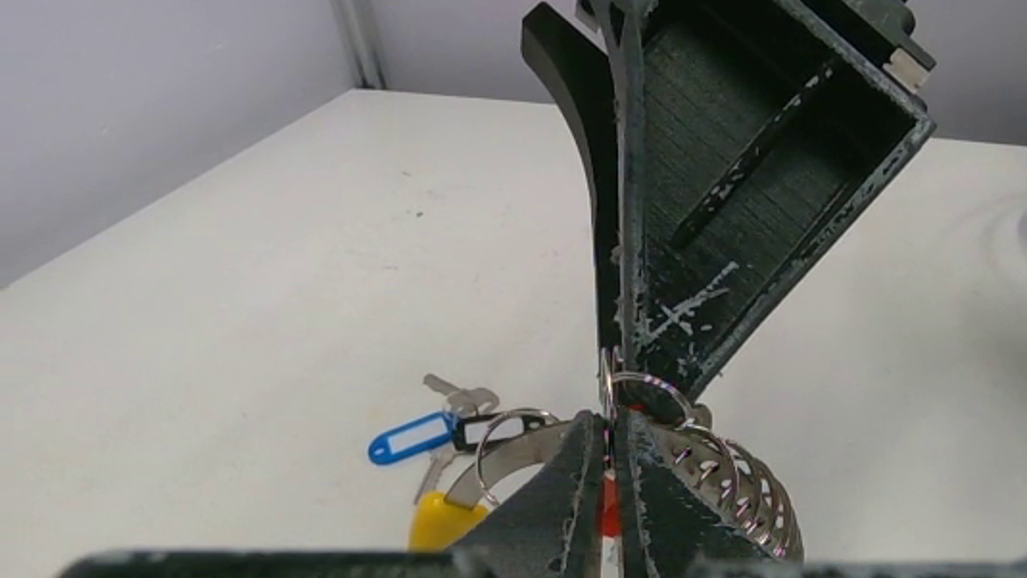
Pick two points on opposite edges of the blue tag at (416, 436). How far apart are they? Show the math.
Actual span ≈ 4.7 cm
Opposite edges: (368, 456), (454, 422)
Span in the image = √((454 − 368)² + (456 − 422)²) = 92 px
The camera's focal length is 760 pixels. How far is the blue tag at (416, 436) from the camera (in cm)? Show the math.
Distance = focal length × actual span ÷ span in the image = 760 × 4.7 ÷ 92 = 38.8 cm
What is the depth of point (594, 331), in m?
0.45
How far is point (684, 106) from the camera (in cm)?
15.8
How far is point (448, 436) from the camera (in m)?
0.39
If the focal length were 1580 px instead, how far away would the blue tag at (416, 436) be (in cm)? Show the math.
Distance = focal length × actual span ÷ span in the image = 1580 × 4.7 ÷ 92 = 80.7 cm
